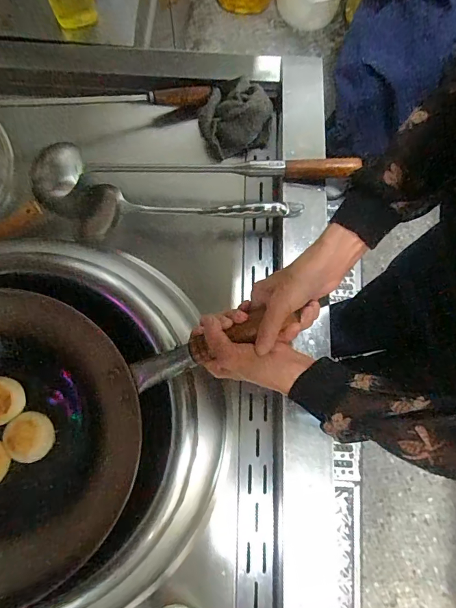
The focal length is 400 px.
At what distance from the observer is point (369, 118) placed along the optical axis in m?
1.082

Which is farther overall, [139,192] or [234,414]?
[139,192]

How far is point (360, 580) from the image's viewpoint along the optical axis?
1.174 meters

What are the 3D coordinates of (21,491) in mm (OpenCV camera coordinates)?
(-253, 230, 486)

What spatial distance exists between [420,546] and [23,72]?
156.8 cm

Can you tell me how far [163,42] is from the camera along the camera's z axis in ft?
5.048

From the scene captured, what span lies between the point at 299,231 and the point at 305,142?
0.157 m

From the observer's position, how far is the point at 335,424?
405 mm

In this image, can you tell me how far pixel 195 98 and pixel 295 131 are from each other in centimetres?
18.7

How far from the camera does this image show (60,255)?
1.783ft

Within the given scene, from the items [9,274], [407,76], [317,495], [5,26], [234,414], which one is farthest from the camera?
[317,495]

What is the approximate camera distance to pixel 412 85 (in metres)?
1.032

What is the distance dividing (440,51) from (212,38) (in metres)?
0.987

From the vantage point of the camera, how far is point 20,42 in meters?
0.655

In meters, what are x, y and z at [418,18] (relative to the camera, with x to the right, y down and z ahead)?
(0.466, -0.700, 0.974)

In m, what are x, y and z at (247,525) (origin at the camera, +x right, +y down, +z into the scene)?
(0.028, 0.313, 0.560)

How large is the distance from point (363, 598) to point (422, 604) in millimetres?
179

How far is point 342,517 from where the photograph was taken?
1238 mm

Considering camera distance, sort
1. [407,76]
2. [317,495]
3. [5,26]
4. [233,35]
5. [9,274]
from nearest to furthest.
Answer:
1. [9,274]
2. [5,26]
3. [407,76]
4. [317,495]
5. [233,35]

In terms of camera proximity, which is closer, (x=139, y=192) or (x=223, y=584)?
(x=223, y=584)

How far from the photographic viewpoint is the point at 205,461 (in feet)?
1.800

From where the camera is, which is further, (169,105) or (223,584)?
(169,105)

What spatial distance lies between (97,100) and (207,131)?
0.600 feet
